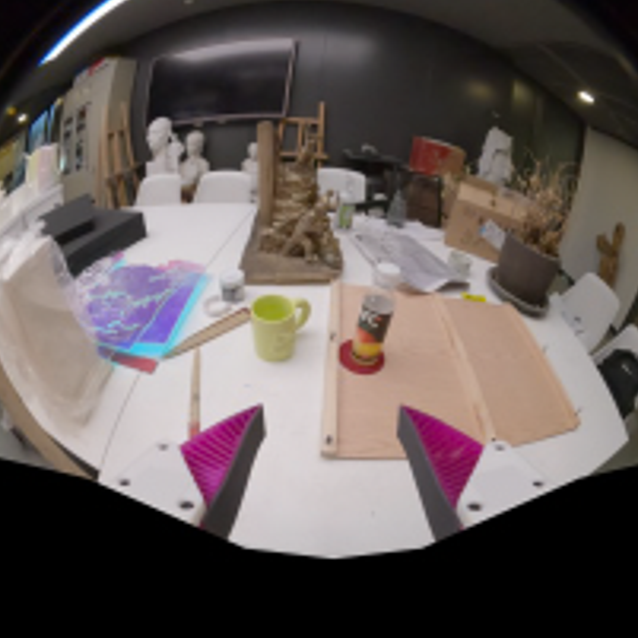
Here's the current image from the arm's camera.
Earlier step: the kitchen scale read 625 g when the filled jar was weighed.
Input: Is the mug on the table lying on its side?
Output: No, the mug is standing upright.
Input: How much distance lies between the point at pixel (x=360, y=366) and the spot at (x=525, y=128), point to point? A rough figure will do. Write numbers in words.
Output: Three thousand three hundred thirty-seven millimetres.
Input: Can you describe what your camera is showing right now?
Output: My gripper is over a white table holding a mug, a can, a wooden board, papers and a brown sculpture, with white busts, chairs and a dark wall-mounted screen behind it.
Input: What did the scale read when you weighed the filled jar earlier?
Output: The scale read 625 g.
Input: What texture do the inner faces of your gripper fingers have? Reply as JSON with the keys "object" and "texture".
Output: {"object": "gripper fingers", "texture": "ridged"}
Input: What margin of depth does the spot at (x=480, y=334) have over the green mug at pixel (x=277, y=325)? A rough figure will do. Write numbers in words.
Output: One hundred sixty-five millimetres.
